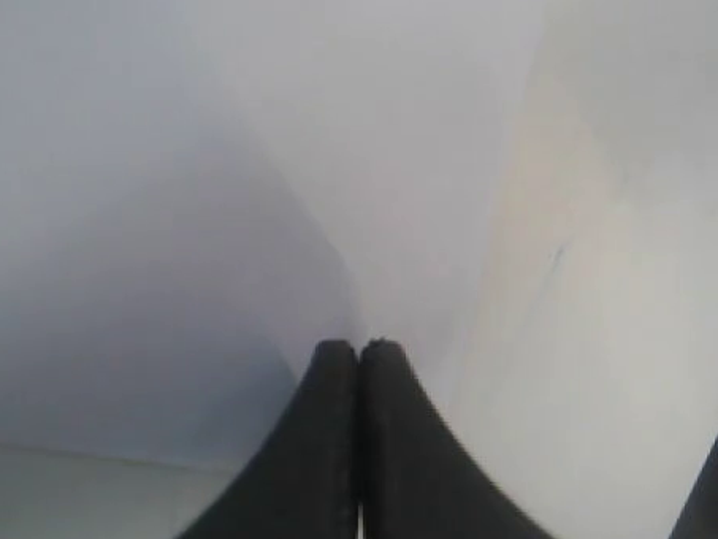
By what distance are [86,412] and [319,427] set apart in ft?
0.103

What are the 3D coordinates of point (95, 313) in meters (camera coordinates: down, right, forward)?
(0.005, -0.034, 0.101)

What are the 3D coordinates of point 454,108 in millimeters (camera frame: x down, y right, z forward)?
(-30, 18, 142)

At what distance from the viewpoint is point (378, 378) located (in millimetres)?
103

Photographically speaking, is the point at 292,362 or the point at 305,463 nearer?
the point at 305,463

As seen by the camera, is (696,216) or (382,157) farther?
(696,216)

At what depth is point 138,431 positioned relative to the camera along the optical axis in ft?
0.348

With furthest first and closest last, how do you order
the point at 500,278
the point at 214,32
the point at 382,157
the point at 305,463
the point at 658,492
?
1. the point at 658,492
2. the point at 500,278
3. the point at 382,157
4. the point at 214,32
5. the point at 305,463

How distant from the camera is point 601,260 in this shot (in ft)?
0.581

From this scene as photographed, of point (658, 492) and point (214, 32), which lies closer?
point (214, 32)

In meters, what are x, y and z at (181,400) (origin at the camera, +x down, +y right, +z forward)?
(0.018, -0.024, 0.110)

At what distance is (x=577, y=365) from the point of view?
0.174m

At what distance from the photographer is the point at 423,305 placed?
14.0cm

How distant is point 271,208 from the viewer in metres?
0.117

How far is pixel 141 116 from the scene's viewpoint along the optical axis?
0.335 ft

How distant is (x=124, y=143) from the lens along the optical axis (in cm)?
10.1

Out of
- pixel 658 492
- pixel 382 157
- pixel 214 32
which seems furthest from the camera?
pixel 658 492

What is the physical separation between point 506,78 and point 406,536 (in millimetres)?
103

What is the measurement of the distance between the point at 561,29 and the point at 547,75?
11 millimetres

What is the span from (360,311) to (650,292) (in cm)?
9.4

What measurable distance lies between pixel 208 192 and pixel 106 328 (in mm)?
23

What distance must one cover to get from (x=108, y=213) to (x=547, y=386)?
103mm

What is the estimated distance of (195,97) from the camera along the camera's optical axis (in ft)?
0.351
